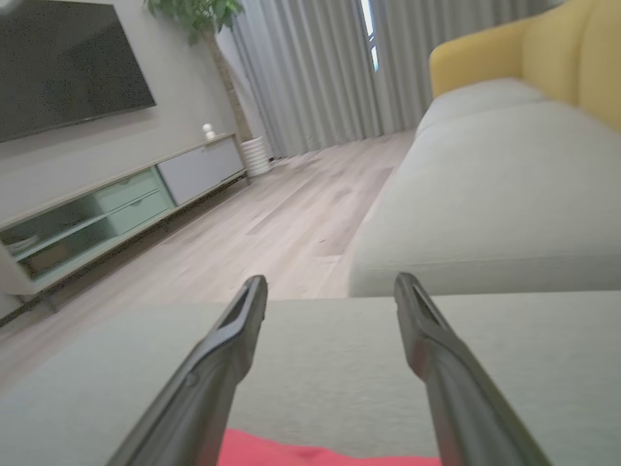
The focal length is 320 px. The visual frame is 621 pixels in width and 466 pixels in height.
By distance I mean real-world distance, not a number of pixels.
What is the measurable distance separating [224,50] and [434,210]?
3679 mm

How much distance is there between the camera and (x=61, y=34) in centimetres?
210.9

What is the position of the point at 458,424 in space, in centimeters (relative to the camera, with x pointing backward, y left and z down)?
(-5.8, -2.9, 3.8)

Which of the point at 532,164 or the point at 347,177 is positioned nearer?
the point at 532,164

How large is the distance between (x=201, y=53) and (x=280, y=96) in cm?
93.3

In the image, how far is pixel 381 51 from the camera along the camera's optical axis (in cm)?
321.3

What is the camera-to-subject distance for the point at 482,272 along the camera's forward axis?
43.6 cm

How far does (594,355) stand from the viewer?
8.48 inches

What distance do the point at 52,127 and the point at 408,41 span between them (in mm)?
2954

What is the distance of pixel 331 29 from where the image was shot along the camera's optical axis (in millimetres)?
3312

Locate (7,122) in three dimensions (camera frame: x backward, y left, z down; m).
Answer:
(-1.813, 1.671, -0.613)

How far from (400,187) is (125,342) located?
61.7cm

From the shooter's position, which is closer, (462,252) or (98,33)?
(462,252)

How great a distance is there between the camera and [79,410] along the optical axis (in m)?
0.34

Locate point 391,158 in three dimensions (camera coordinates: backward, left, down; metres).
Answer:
(-2.518, -0.630, -0.583)

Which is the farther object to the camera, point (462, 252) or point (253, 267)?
point (253, 267)

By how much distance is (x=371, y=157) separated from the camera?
8.900 ft

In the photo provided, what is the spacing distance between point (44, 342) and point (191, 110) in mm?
2297

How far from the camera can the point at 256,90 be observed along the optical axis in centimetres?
389.4

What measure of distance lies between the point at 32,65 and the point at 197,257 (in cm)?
152.8

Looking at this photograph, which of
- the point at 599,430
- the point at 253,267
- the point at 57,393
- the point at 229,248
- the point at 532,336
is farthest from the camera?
the point at 229,248

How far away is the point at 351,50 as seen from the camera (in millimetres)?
3328

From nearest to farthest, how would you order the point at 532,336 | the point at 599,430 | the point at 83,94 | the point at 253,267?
the point at 599,430 < the point at 532,336 < the point at 253,267 < the point at 83,94
